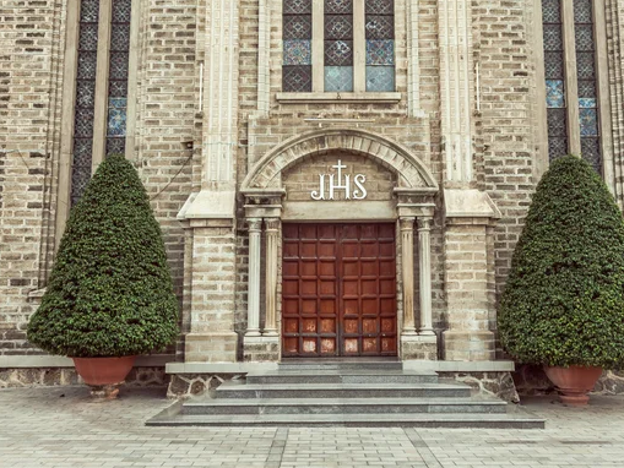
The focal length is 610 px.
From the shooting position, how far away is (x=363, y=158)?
10.5 metres

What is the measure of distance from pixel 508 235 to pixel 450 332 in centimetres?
240

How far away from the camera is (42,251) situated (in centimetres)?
1146

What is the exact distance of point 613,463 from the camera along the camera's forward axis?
605 centimetres

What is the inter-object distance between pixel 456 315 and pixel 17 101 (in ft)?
29.4

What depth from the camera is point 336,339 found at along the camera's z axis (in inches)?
411

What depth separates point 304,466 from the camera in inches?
238

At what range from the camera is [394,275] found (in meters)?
10.5

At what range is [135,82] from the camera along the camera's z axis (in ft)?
39.3

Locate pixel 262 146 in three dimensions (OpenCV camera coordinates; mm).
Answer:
(-827, -1482, 10425)

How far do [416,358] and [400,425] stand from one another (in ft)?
6.67

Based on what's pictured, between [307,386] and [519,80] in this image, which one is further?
[519,80]

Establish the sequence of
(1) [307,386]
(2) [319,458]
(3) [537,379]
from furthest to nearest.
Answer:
(3) [537,379] > (1) [307,386] > (2) [319,458]

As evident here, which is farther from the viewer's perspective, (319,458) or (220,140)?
(220,140)

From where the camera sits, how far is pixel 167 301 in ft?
32.4

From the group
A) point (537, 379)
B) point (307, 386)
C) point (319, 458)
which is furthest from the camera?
point (537, 379)

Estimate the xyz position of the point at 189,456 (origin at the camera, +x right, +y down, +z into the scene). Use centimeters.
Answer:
(-128, 232, 643)

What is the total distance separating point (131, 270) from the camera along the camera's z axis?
963 centimetres

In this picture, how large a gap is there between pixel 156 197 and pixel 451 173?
5.32 meters

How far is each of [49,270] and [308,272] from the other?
488 centimetres

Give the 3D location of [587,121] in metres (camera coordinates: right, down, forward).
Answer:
(5.37, -2.18, 11.79)

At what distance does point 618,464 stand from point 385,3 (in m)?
8.35

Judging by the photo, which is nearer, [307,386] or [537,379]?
[307,386]
